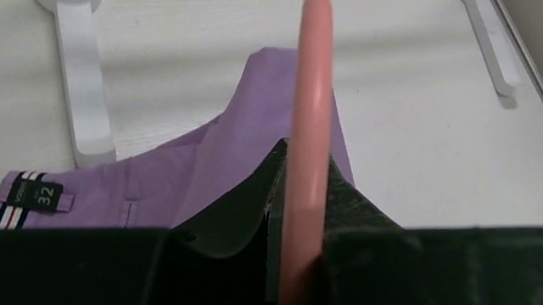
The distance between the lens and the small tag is 37 cm.
